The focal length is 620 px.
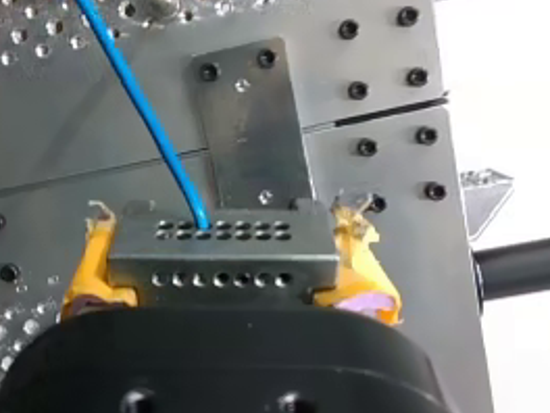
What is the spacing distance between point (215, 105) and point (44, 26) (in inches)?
3.98

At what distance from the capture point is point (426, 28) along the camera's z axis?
1.061ft

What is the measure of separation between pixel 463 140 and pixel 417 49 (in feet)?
0.22

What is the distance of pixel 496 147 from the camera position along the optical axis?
1.202 ft

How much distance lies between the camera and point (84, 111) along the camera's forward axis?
1.097 feet

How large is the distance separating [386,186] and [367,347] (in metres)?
0.26

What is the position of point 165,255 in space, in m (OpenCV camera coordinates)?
(-0.021, 0.009, 0.116)

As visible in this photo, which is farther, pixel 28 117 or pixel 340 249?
pixel 28 117

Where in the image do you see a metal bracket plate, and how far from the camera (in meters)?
(251, 126), 0.331 meters

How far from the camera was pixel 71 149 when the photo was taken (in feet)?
1.11

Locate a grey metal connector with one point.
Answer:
(221,261)

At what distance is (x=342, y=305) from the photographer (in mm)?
119

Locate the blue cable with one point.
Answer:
(121,65)

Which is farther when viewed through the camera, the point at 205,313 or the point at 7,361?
the point at 7,361

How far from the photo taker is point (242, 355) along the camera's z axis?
0.269 feet

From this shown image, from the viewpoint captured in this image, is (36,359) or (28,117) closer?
(36,359)

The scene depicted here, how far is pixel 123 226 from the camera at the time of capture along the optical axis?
124 mm

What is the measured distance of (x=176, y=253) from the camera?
0.12m

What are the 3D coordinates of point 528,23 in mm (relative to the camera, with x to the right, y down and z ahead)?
(132, -96, 341)
